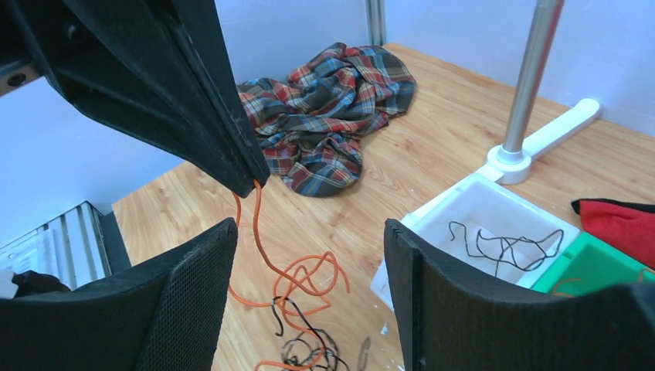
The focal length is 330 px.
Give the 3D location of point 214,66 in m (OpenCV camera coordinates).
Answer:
(-0.037, -0.040, 0.112)

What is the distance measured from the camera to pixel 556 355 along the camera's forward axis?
1.76 inches

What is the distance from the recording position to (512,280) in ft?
1.234

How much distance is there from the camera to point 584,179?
452 millimetres

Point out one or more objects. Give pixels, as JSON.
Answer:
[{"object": "orange strand", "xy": [256, 231]}]

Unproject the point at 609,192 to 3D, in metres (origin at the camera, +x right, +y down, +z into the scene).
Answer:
(0.375, 0.011, 0.432)

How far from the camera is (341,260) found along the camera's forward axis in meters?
0.442

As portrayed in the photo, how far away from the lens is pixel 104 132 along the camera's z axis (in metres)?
0.578

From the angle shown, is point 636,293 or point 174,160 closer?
point 636,293

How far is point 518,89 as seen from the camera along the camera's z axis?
0.389 meters

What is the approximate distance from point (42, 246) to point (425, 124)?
27.38 inches

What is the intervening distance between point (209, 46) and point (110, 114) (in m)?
0.055

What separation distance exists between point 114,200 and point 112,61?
63.7 centimetres

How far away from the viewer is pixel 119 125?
0.132 m

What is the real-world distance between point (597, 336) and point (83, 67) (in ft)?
0.494

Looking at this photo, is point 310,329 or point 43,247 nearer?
point 310,329

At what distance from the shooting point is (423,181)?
19.81 inches

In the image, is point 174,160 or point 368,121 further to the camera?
point 174,160
